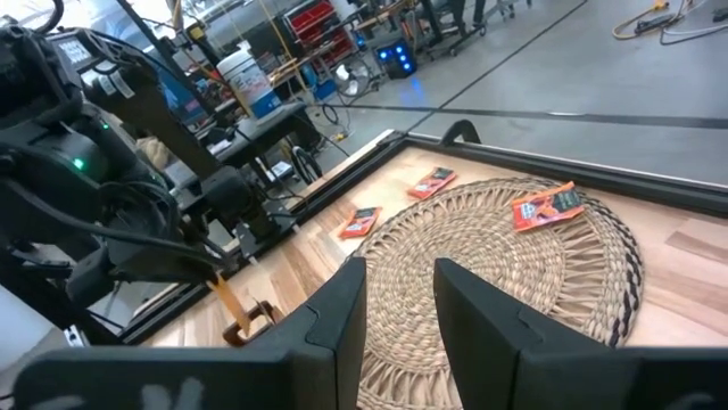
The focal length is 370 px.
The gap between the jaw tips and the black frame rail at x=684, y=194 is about 39.6 centimetres.
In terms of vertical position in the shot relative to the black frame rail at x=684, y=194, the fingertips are further down.
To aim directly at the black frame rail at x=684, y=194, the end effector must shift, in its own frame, down.
